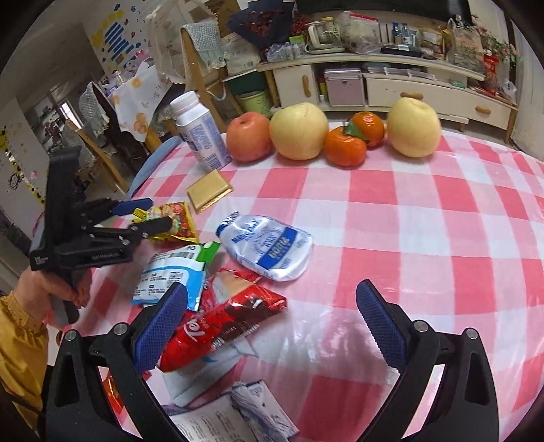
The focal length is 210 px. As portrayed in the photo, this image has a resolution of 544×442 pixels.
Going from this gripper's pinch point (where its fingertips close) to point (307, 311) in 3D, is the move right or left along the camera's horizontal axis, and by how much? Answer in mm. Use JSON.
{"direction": "right", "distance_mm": 27}

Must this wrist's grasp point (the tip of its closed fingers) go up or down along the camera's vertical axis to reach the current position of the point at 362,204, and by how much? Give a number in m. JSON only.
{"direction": "up", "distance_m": 0.058}

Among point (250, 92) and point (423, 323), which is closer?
point (423, 323)

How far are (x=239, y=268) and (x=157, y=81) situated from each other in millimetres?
1406

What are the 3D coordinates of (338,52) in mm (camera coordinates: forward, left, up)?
(862, -376, 1004)

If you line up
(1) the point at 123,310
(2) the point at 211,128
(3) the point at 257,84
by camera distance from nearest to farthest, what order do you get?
1. (1) the point at 123,310
2. (2) the point at 211,128
3. (3) the point at 257,84

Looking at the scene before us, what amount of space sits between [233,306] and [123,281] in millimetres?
218

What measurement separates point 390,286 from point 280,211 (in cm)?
14.1

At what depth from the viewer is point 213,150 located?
29.8cm

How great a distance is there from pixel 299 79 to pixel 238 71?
46.6cm

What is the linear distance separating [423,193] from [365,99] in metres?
1.153

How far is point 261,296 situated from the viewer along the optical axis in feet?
0.438

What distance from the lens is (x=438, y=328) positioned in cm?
11.3

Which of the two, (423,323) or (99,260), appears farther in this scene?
(99,260)

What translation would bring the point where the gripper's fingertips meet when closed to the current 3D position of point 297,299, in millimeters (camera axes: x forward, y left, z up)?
(40, -19, -26)

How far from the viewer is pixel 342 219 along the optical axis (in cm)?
20.5

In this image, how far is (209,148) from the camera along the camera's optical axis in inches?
11.48

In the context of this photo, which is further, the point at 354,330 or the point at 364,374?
the point at 354,330

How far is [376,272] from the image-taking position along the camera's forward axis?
16.1cm

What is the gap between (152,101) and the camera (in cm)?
101.5

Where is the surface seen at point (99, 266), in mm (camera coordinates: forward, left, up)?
(136, 155, -37)

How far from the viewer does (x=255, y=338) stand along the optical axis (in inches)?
6.13

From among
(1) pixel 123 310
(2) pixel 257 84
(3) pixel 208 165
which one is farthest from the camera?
(2) pixel 257 84

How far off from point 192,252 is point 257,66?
1343 millimetres

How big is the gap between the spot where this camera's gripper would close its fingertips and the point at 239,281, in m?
0.031

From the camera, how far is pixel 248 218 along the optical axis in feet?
0.687

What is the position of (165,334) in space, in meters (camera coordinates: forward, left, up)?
(0.079, 0.051, -0.052)
